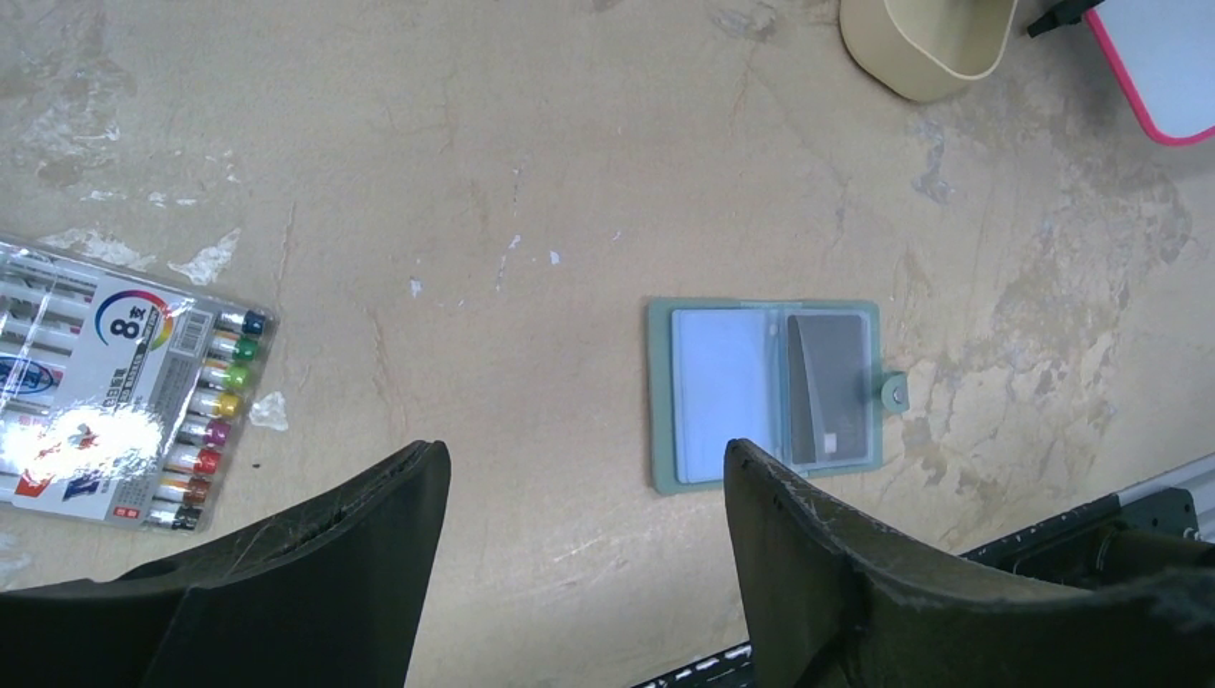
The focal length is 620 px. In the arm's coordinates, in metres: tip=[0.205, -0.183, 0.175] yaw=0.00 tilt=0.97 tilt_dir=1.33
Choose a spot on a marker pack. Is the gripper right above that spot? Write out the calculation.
Marker pack: pixel (129, 387)
Going straight down, the gripper lands at: (486, 429)
Error right in the picture ≈ -0.143 m
Error up in the picture ≈ 0.017 m
Picture right, in the arm's axes = (cos(yaw), sin(yaw)) = (cos(0.00), sin(0.00)) = (1.000, 0.000)
Picture up, in the arm's axes = (-sin(yaw), cos(yaw)) = (0.000, 1.000)
Move = error right × picture right + error up × picture up = -0.143 × (1.000, 0.000) + 0.017 × (0.000, 1.000) = (-0.143, 0.017) m
New position = tip + move = (0.205, -0.183) + (-0.143, 0.017) = (0.062, -0.166) m
Distance to move = √((-0.143)² + 0.017²) = 0.144 m
Lined up (within 0.02 m)? 0.144 ≥ 0.02, so no
